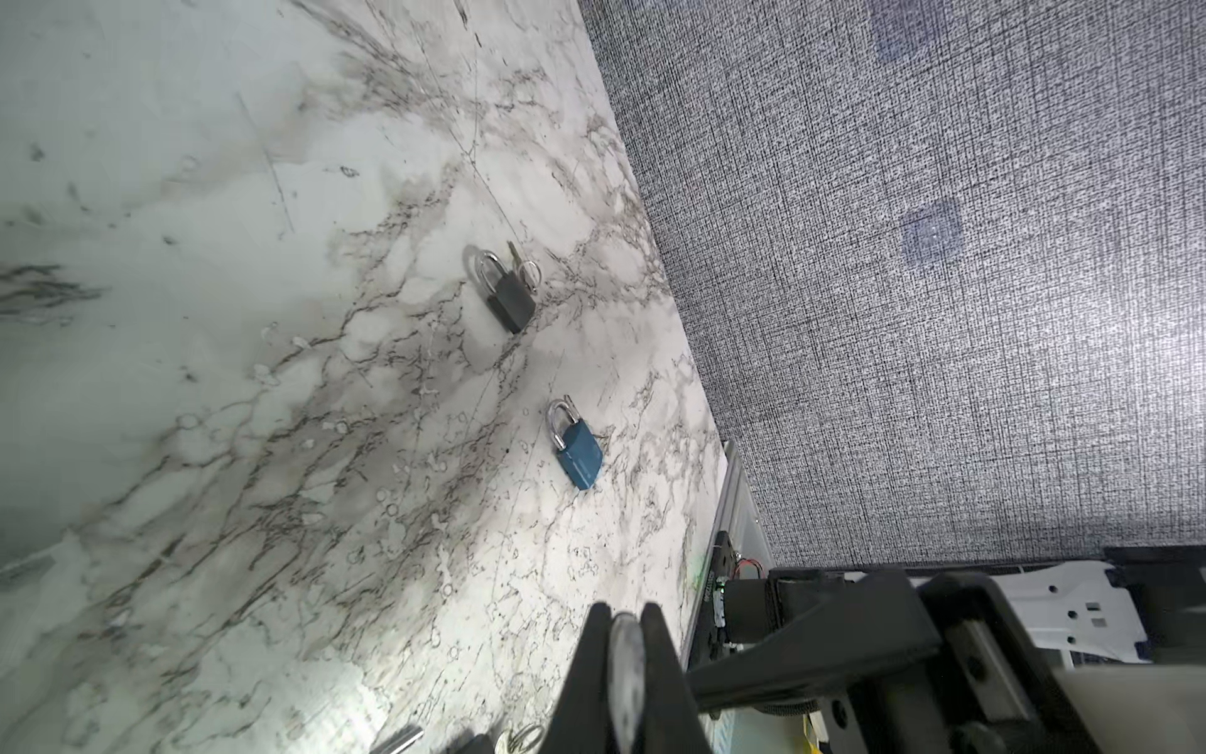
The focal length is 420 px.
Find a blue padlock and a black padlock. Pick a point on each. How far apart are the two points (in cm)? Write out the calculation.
Blue padlock: at (580, 453), depth ≈ 30.7 cm
Black padlock: at (512, 305), depth ≈ 27.9 cm
Offset across the image ≈ 10.5 cm
Depth offset = 30.7 - 27.9 = 2.8 cm
Distance = √(offset across the image² + depth offset²) = √(10.5² + 2.8²) = 10.9 cm
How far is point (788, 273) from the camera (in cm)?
62.8
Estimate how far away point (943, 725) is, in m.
0.123
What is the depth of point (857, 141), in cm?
54.7
